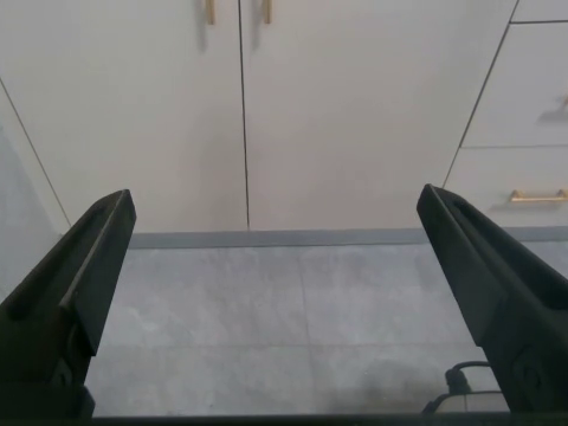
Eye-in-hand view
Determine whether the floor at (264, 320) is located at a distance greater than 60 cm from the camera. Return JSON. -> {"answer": true}
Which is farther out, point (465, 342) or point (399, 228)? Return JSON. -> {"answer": "point (399, 228)"}
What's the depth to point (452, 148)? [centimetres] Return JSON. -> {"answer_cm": 78.2}
